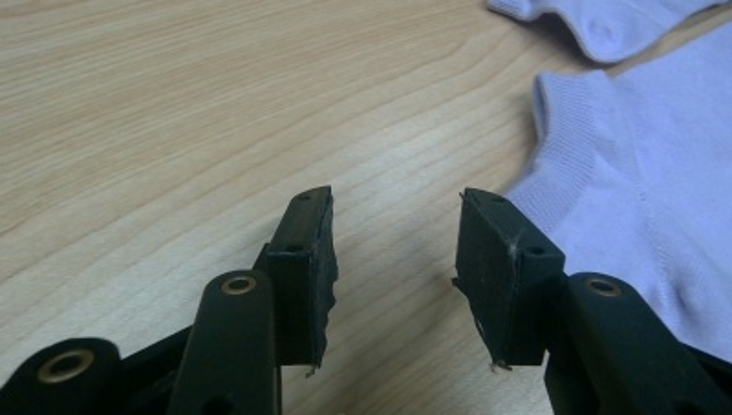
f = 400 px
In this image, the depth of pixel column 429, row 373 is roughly 102mm.
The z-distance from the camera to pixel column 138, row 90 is 136mm.
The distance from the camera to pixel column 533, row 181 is 124mm.
